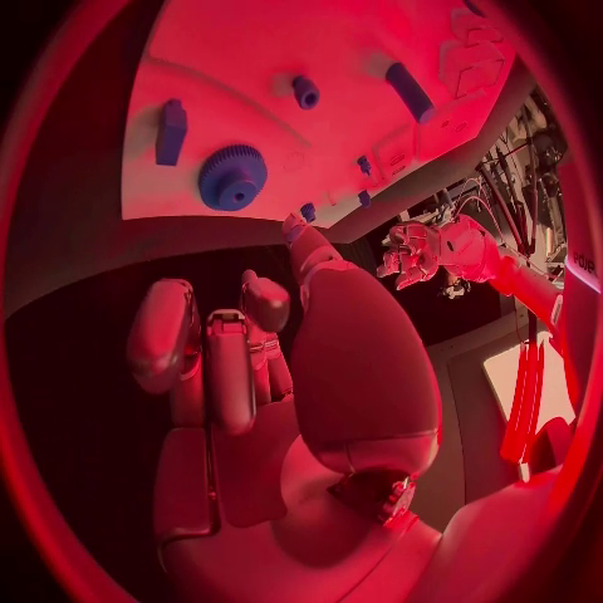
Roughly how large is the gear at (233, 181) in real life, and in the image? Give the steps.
Actual size ~ 4.4 cm
Opposite edges: (233, 146), (233, 210)
Size in the image = 210 - 146 = 64 px
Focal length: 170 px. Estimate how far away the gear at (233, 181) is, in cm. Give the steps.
Distance from the camera = focal length * actual size / size in the image = 170 * 4.4 / 64 = 11.7 cm
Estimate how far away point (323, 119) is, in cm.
11.0
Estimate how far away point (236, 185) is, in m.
0.114
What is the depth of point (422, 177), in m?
0.294
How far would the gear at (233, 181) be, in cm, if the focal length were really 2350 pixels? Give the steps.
Distance from the camera = focal length * actual size / size in the image = 2350 * 4.4 / 64 = 161.6 cm
